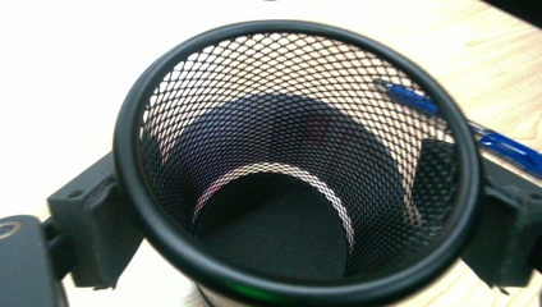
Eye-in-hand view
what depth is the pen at Roughly 19.7 cm
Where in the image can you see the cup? 281,128
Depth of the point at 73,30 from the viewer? Roughly 25.2 cm
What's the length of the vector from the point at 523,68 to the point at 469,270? Roughly 23.4 cm
